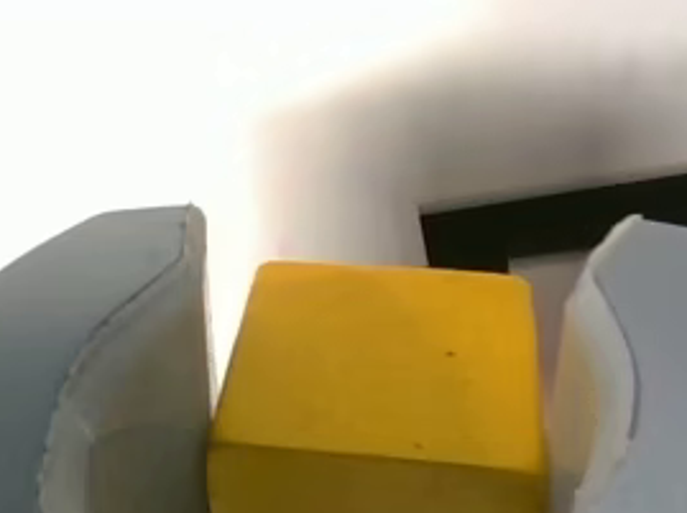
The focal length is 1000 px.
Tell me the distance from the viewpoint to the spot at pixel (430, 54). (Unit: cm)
21.7cm
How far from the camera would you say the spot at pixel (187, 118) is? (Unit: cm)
22.9cm
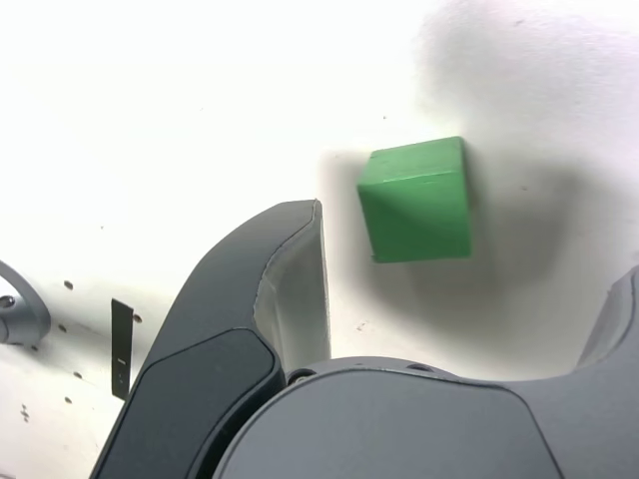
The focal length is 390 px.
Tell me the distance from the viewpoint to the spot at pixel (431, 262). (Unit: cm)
21.0cm
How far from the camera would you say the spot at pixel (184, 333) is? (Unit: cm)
7.6cm
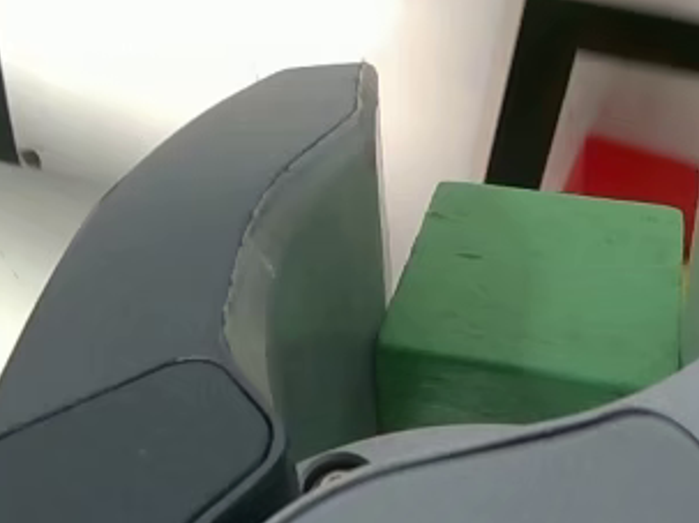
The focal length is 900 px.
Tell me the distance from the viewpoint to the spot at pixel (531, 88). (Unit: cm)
26.5cm
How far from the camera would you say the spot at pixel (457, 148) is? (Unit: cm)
28.5cm
